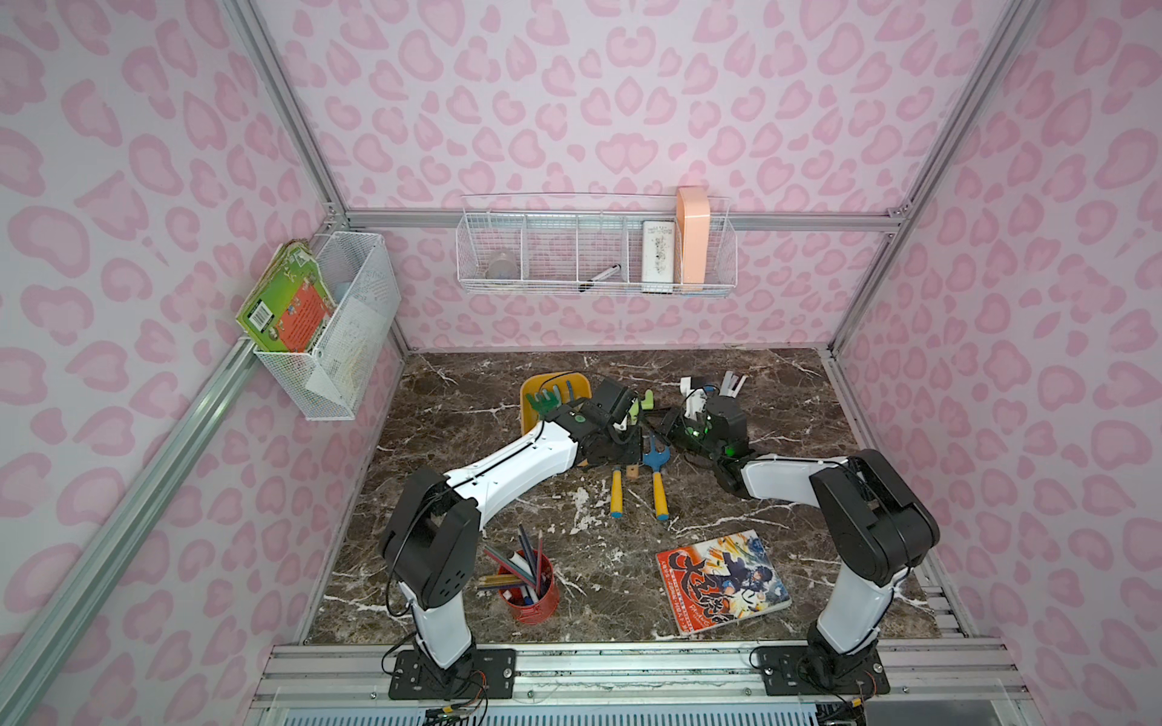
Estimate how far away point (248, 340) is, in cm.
69.5
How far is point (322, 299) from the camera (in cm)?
82.0
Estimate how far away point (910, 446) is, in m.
1.011
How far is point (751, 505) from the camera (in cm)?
94.2
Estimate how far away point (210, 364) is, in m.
0.669
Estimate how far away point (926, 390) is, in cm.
95.8
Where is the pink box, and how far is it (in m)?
(692, 202), 0.838 m
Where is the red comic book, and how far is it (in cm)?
(719, 581), 82.8 cm
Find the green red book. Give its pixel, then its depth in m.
(285, 308), 0.725 m
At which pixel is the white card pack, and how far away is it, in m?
(657, 238), 0.938 m
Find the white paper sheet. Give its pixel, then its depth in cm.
(355, 327), 88.6 cm
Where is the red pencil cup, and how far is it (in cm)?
(526, 584), 79.3 cm
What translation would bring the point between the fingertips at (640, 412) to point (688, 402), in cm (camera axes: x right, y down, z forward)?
8.7, -2.4, -5.7
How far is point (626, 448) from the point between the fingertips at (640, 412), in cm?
15.3
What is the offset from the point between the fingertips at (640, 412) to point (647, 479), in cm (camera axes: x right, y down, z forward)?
2.2, 14.8, 6.2
